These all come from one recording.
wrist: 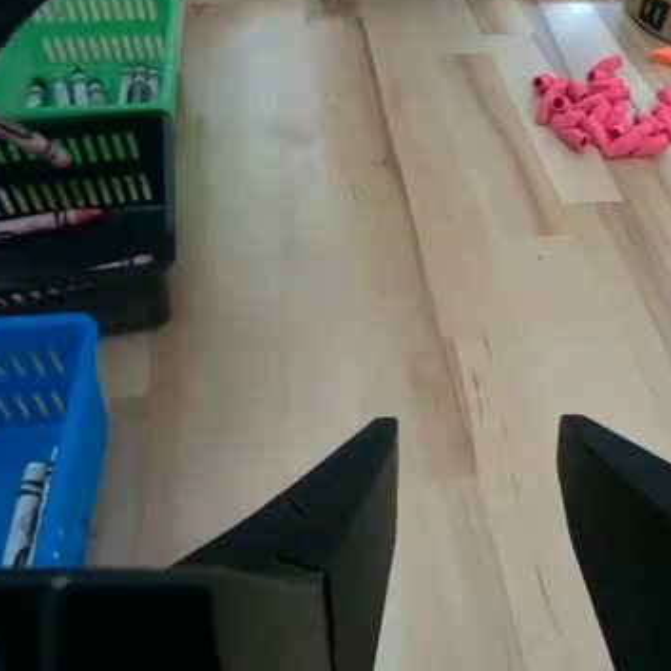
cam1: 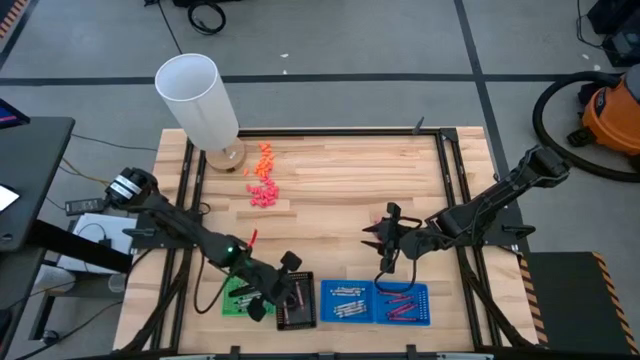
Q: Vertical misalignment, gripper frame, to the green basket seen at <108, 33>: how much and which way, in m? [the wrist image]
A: up 0.099
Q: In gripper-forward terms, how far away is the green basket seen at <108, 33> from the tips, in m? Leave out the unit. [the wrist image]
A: 0.353
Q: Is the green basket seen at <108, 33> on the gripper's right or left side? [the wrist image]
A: left
